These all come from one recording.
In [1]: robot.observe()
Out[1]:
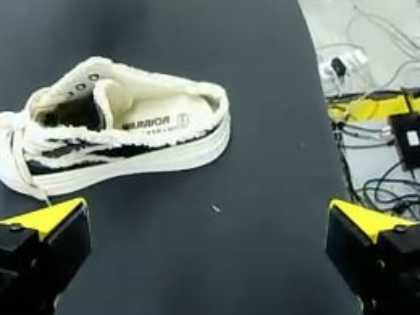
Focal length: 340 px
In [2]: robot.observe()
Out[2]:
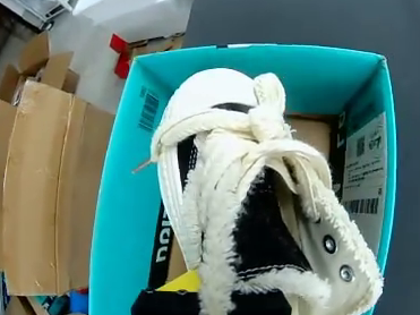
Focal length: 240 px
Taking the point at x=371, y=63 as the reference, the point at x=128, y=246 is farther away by 65 mm.
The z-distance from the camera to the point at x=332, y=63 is 167 mm.
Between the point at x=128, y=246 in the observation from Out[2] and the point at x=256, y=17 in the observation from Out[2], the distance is 386 mm.
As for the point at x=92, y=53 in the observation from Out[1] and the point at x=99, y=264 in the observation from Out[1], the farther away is the point at x=92, y=53 in the observation from Out[1].
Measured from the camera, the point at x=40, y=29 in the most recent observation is 2239 mm away.
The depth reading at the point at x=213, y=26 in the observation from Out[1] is 420 mm.
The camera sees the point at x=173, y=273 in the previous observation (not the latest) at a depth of 292 mm.
